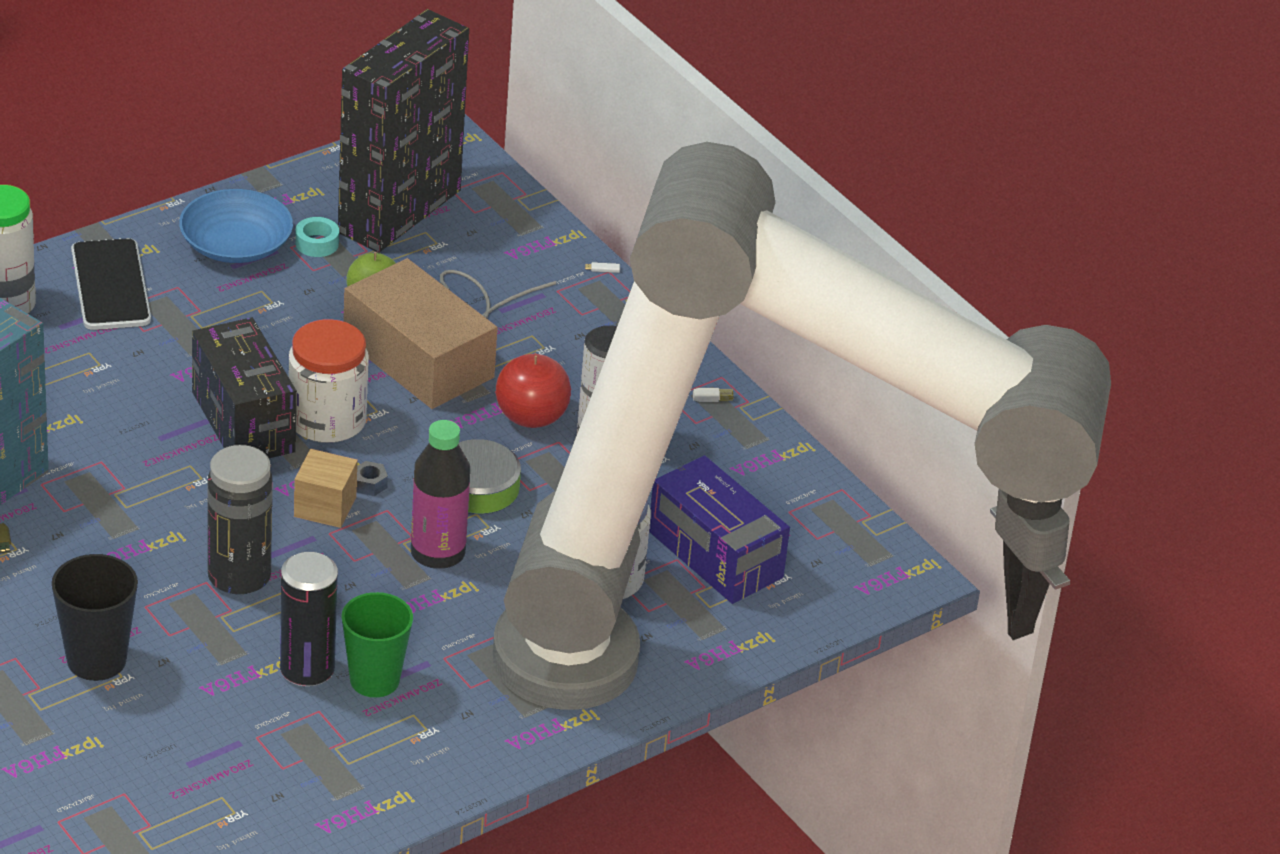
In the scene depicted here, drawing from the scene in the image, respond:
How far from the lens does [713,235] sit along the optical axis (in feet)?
10.676

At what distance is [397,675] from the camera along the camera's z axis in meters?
3.624

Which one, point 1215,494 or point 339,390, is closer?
point 339,390

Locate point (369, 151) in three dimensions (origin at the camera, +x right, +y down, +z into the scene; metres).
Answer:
(-0.293, -0.298, 4.086)

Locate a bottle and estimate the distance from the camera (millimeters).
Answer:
[440,499], 3718 millimeters

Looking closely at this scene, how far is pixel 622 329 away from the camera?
3.391 m

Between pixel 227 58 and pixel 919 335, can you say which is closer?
pixel 919 335

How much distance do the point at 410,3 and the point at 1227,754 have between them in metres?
1.862

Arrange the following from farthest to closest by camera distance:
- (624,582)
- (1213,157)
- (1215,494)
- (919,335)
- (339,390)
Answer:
(1213,157)
(1215,494)
(339,390)
(624,582)
(919,335)

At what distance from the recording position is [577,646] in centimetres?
359.1

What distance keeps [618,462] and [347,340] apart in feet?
1.683

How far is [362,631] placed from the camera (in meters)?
3.637

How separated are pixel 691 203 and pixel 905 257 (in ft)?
2.222

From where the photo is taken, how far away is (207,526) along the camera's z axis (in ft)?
12.468

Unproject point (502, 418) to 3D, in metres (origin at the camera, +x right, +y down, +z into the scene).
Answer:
(-0.144, -0.009, 3.963)

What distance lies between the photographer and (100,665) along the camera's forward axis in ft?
11.826

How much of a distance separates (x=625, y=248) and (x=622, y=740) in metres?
0.897

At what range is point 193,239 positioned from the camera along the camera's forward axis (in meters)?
4.139
